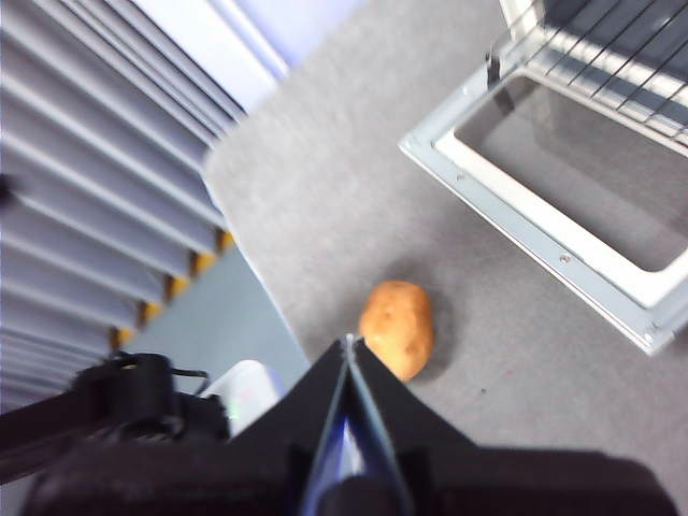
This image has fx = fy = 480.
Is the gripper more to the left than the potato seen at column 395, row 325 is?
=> yes
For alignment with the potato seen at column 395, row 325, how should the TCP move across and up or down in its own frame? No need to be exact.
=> 36 mm to the right and 125 mm down
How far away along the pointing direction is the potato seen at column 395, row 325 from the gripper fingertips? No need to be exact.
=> 235 mm
